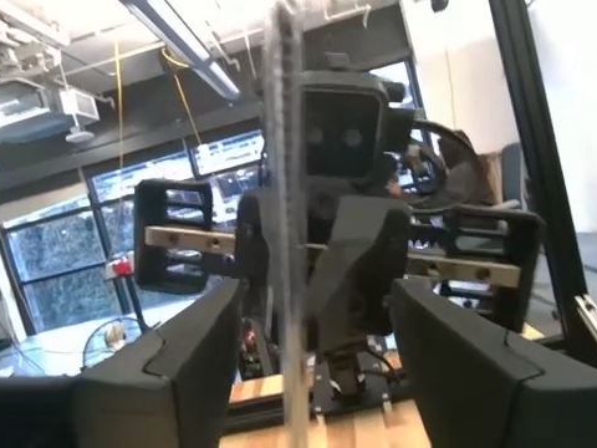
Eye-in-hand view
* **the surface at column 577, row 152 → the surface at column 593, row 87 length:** 0.59 m
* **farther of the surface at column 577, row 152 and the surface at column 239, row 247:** the surface at column 577, row 152
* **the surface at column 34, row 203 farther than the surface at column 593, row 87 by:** 0.77 m
